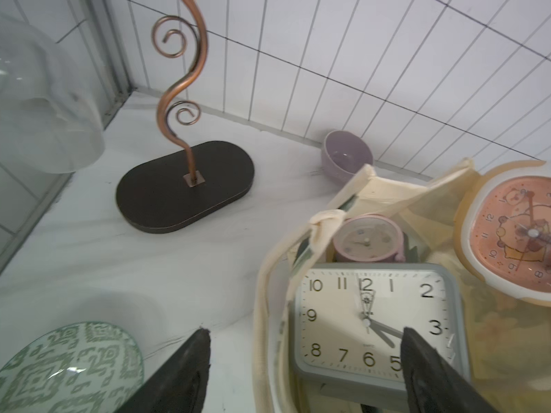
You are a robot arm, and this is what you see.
Depth comparison of the point at (321,152) and the point at (162,317): the farther is the point at (321,152).
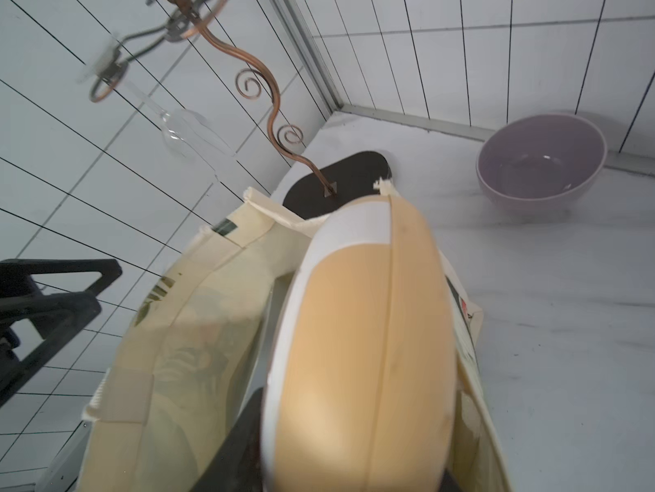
Depth comparison of the point at (597,416) and the point at (478,128): the farther is the point at (478,128).
